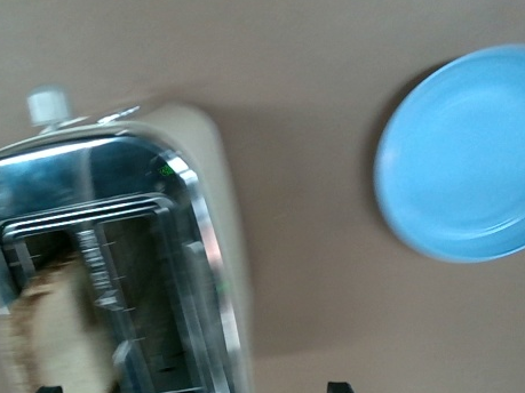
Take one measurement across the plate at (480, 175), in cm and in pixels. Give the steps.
Real size ≈ 19.9 cm
Edges: (481, 50), (481, 259)
Size in pixels = 259 − 50 = 209 px
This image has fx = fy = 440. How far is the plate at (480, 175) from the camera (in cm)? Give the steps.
Distance = focal length × real size ÷ size in pixels = 440 × 19.9 ÷ 209 = 41.9 cm
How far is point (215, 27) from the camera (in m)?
0.395
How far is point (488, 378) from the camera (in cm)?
51.1
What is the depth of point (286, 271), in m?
0.475
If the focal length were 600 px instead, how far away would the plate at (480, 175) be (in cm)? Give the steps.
Distance = focal length × real size ÷ size in pixels = 600 × 19.9 ÷ 209 = 57.1 cm
